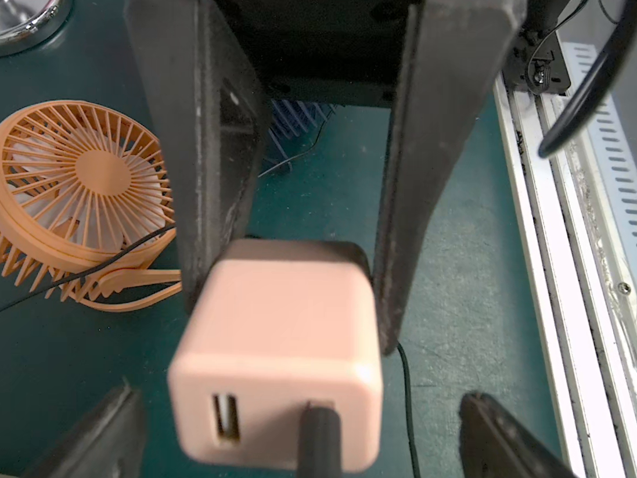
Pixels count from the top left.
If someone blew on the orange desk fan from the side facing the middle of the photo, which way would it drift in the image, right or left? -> left
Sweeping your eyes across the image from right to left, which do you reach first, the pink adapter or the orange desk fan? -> the pink adapter
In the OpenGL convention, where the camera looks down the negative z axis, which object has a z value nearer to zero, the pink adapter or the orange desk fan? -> the pink adapter
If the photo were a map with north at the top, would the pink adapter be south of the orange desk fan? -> yes
